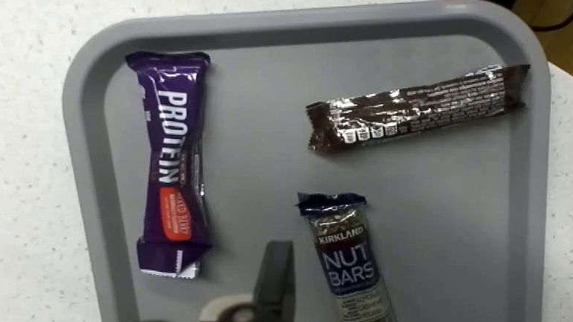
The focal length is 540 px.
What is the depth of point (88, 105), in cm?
33.9
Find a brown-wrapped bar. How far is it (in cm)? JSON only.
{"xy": [417, 107], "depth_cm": 32.6}
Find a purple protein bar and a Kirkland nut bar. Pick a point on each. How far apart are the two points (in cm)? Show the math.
Purple protein bar: pixel (171, 162), depth ≈ 33.0 cm
Kirkland nut bar: pixel (348, 265), depth ≈ 36.1 cm
Difference across the image ≈ 12.8 cm
Depth difference = 36.1 - 33.0 = 3.1 cm
Straight-line distance = √(difference across the image² + depth difference²) = √(12.8² + 3.1²) = 13.2 cm
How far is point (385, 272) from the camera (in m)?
0.383
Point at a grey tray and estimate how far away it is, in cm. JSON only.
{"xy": [252, 132], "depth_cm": 35.6}
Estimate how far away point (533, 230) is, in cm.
36.1
